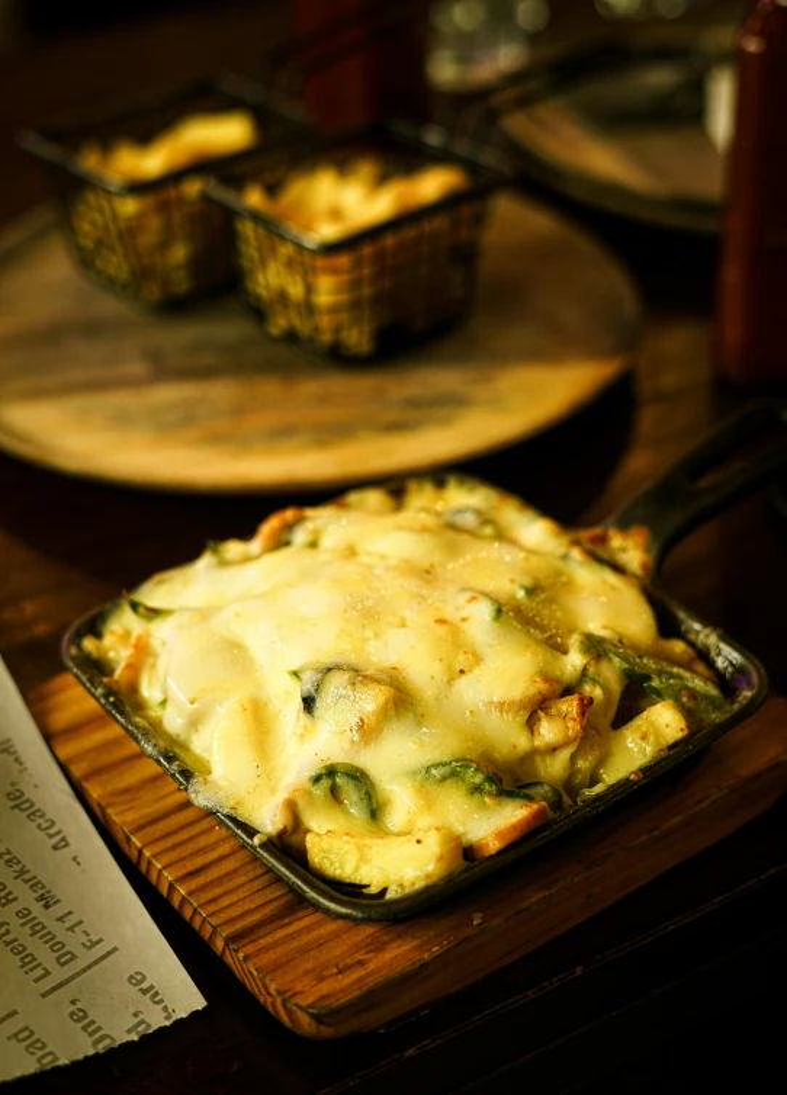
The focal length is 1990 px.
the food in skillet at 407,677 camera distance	56.2cm.
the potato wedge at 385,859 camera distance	52.5cm.
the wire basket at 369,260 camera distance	78.3cm.
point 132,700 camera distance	58.9cm.
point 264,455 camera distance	77.3cm.
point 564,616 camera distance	59.4cm.
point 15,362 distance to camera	85.2cm.
